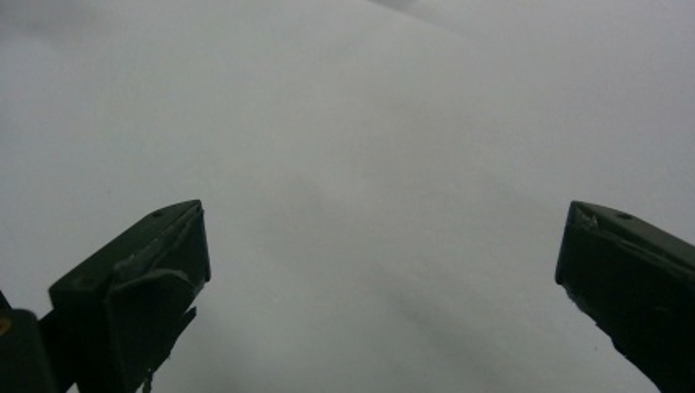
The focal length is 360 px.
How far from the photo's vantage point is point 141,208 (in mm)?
198

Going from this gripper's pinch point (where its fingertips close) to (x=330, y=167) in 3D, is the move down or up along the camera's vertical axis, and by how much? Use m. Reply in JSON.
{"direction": "up", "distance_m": 0.022}

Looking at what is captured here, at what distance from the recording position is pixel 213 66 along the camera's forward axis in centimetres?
24.6

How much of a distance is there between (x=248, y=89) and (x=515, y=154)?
16.7cm

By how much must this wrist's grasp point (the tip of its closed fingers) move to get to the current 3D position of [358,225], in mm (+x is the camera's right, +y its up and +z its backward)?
(-3, -8, -67)

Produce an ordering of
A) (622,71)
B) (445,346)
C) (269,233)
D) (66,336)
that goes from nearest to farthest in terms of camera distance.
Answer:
(66,336)
(445,346)
(269,233)
(622,71)

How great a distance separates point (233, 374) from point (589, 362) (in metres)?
0.147

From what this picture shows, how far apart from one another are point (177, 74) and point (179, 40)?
0.037 m

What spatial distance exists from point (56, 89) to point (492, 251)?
307 millimetres

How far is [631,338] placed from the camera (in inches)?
2.72

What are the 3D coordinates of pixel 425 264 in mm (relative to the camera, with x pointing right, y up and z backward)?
(37, -32, -167)

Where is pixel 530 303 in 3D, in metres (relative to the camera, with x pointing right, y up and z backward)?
(0.079, -0.047, -0.153)

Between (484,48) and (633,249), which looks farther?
(484,48)

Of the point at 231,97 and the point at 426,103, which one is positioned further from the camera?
the point at 231,97

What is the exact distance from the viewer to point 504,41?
22.7cm

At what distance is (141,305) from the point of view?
65 mm

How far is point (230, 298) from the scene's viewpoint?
0.169 m

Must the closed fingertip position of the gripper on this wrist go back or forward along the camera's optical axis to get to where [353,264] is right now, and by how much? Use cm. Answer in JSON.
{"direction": "forward", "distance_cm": 5.8}

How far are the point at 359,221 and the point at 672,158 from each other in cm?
15.9

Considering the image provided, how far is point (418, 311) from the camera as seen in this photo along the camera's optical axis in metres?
0.157

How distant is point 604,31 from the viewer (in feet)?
0.725

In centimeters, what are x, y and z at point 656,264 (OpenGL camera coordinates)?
(5.5, -1.2, -6.3)

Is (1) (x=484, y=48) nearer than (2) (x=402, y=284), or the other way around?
(2) (x=402, y=284)

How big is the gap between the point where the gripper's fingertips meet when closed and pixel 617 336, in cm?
6.5

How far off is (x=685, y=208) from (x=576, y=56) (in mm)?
105

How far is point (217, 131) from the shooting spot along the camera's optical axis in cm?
21.8

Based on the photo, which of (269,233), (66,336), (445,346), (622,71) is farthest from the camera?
(622,71)
